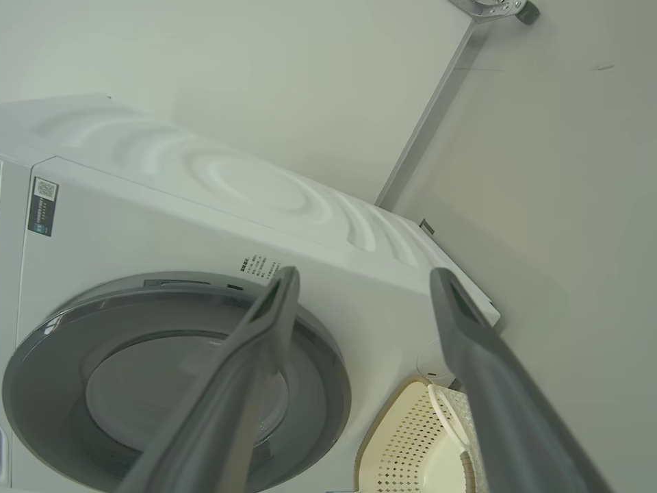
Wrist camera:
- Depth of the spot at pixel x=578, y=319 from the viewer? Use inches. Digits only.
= 17.4
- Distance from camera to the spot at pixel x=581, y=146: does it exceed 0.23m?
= yes
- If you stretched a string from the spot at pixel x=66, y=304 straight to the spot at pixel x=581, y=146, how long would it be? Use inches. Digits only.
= 31.1
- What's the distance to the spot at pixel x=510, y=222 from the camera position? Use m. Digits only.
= 0.629
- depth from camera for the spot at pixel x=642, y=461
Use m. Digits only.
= 0.314
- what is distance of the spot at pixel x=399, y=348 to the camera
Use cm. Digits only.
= 52.6
